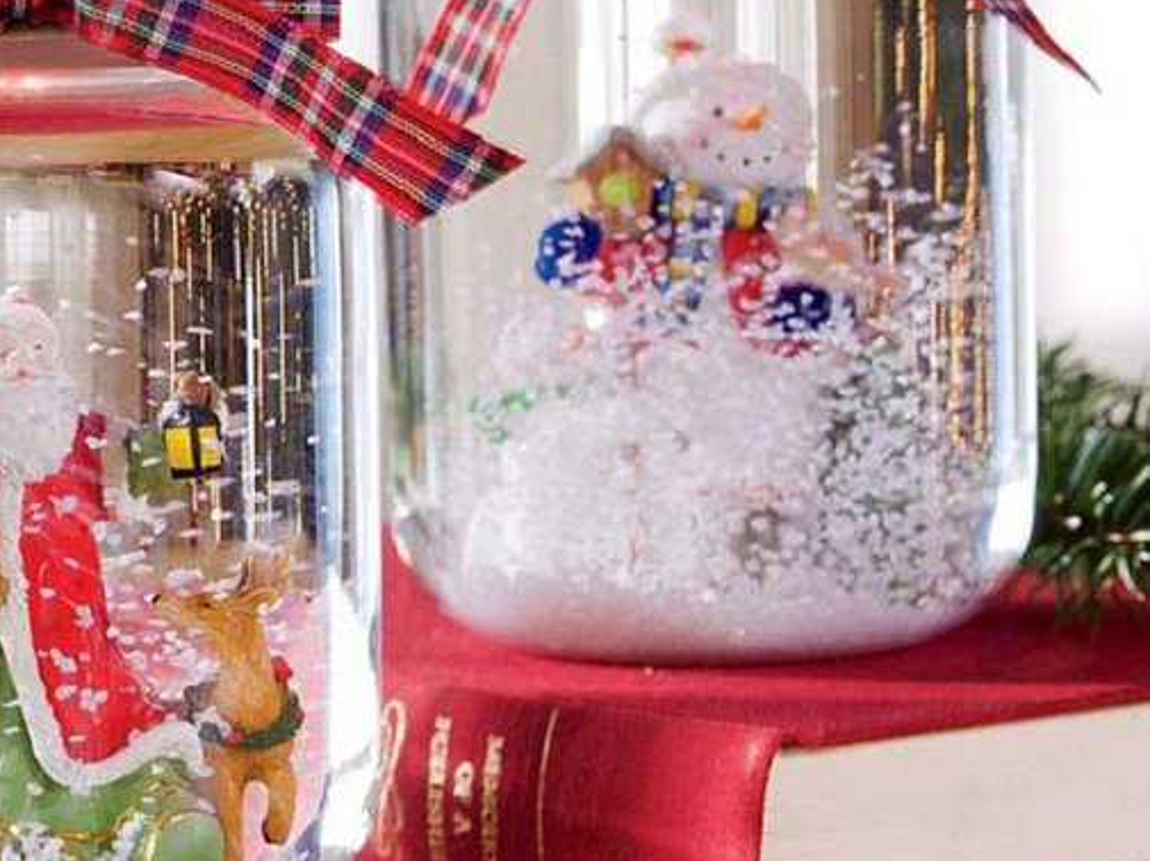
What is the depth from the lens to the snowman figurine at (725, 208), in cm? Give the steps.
Edges: (586, 152), (873, 290)
Actual span across the view ≈ 5.9 cm
Apparent span = √((873 - 586)² + (290 - 152)²) = 318 px
Focal length ≈ 6320 px
Depth = focal length × actual span / apparent span = 6320 × 5.9 / 318 = 117.3 cm
